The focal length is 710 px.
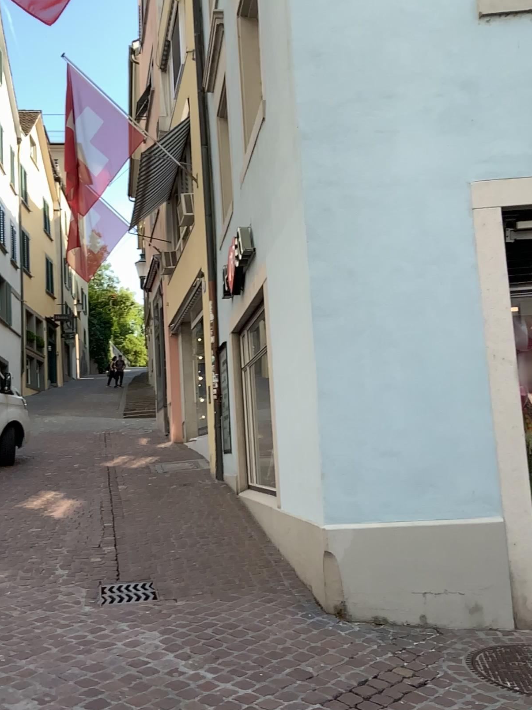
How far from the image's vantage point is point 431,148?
4.44m

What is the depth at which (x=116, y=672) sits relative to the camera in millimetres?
3227

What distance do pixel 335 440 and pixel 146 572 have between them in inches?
67.9

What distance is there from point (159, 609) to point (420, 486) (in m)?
1.71

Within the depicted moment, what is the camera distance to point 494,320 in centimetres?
427

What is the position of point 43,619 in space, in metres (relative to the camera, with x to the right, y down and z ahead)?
(-1.27, 1.51, 3.97)

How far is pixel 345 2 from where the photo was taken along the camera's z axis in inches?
182

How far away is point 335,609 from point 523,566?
1126 millimetres

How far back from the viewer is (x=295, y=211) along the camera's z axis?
4.50 m

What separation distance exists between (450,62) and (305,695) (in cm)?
376

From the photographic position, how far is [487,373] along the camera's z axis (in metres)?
4.23

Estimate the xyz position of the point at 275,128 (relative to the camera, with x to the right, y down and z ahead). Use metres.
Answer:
(0.06, -1.50, 4.72)

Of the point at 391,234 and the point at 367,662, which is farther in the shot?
the point at 391,234

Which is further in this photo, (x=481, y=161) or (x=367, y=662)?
(x=481, y=161)

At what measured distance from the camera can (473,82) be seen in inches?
177

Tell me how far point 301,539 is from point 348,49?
3.20 metres

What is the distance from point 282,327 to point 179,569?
6.06 feet

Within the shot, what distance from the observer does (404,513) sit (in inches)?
164

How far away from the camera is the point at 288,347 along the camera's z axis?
4.81m

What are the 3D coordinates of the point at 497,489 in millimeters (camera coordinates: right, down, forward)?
(1360, 794, 4155)
